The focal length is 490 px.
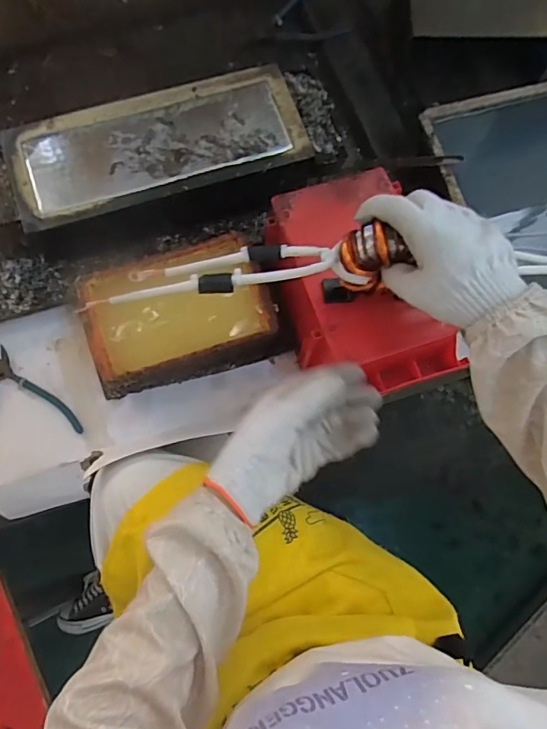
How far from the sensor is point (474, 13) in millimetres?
703

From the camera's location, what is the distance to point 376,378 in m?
0.510

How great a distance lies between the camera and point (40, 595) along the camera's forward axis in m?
0.954

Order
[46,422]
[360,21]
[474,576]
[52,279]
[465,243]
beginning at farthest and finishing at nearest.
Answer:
[474,576]
[360,21]
[52,279]
[46,422]
[465,243]

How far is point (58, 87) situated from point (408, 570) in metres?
0.785

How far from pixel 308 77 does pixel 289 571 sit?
1.909 feet

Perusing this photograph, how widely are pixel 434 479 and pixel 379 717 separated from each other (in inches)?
47.63

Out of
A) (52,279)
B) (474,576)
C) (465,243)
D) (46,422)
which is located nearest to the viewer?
(465,243)

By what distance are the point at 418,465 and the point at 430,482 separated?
0.193ft

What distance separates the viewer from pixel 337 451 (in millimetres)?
432

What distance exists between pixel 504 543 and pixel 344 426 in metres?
1.129

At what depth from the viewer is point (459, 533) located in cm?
134.2

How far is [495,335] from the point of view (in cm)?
36.5

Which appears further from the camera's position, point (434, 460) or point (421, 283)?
point (434, 460)

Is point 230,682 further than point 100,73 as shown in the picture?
No

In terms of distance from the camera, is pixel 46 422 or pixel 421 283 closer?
pixel 421 283

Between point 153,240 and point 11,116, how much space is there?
279 millimetres

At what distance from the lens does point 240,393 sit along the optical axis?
58.9 cm

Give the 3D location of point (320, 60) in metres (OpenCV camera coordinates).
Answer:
(0.066, -0.430, 0.733)

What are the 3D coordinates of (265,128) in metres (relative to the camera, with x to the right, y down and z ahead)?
(-0.010, -0.278, 0.603)

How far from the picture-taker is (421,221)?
39.0cm

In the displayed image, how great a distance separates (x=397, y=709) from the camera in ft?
0.828

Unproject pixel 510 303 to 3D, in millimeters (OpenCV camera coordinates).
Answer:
(171, -43, 364)
